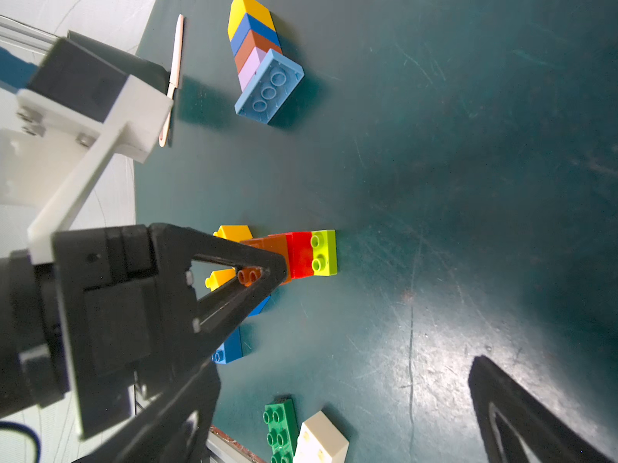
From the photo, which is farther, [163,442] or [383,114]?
[383,114]

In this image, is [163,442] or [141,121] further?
[141,121]

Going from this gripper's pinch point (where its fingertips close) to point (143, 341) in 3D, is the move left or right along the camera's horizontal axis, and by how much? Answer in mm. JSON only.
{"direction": "left", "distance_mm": 74}

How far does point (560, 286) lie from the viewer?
10.2 centimetres

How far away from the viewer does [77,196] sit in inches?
4.73

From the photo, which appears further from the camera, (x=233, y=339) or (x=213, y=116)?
(x=213, y=116)

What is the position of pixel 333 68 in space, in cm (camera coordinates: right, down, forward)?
(2.0, -11.9, 20.1)

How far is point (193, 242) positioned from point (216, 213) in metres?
0.223

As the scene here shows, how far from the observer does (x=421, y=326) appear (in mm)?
147

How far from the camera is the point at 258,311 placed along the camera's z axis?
10.46 inches

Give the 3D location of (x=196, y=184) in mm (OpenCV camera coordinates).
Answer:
(-158, -64, 393)

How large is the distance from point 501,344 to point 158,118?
0.662 ft

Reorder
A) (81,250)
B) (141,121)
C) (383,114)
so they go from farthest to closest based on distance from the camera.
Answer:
(383,114)
(141,121)
(81,250)

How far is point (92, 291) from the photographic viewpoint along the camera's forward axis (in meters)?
0.106

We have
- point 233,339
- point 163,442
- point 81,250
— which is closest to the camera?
point 163,442

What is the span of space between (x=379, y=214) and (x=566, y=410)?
0.124 metres

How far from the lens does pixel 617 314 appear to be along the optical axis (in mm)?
90

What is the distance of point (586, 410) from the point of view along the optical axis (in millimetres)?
95

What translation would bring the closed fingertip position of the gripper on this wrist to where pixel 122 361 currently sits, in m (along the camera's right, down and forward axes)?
(-0.079, -0.005, 0.010)

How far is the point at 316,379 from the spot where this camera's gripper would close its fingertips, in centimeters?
12.9

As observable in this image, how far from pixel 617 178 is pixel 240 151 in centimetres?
29.6

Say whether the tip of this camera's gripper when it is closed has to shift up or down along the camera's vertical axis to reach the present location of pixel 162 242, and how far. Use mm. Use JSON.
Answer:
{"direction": "up", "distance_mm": 45}

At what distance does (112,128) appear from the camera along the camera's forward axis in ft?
0.427

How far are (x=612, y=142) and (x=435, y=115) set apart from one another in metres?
0.077

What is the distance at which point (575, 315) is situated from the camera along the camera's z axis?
98mm

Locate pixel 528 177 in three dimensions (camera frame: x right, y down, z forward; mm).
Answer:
(103, -24, 111)

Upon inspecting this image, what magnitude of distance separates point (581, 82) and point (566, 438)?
0.126 meters
